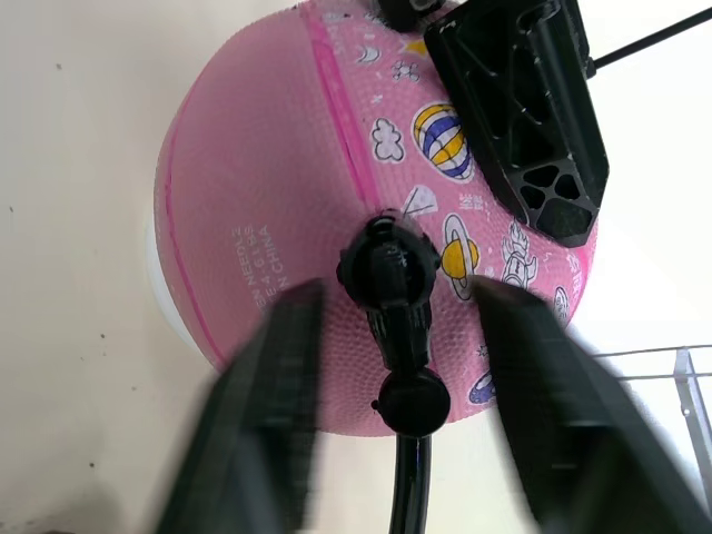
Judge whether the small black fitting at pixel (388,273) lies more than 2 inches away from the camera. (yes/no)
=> Yes.
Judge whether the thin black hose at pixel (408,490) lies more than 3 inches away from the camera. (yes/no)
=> Yes.
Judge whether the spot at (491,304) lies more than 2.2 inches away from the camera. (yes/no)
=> Yes.
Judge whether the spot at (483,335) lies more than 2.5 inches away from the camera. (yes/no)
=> Yes.
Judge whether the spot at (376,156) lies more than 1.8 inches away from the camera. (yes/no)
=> Yes.
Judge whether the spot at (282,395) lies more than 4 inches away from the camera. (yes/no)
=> No.
